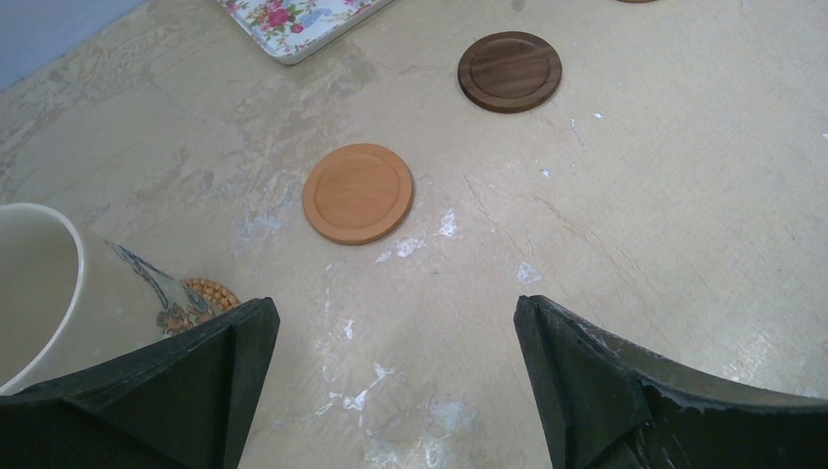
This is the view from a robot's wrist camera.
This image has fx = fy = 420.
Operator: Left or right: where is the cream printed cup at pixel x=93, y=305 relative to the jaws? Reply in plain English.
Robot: The cream printed cup at pixel x=93, y=305? left.
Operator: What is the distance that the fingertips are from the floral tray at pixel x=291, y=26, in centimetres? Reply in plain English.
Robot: The fingertips are 38.8 centimetres from the floral tray at pixel x=291, y=26.
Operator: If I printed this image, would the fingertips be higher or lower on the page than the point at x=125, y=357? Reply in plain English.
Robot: In the image, the fingertips appear higher than the point at x=125, y=357.
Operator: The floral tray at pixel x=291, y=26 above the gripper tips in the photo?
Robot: Yes.
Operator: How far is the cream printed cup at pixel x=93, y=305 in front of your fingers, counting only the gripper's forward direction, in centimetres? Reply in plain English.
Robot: Close to 1.7 centimetres.
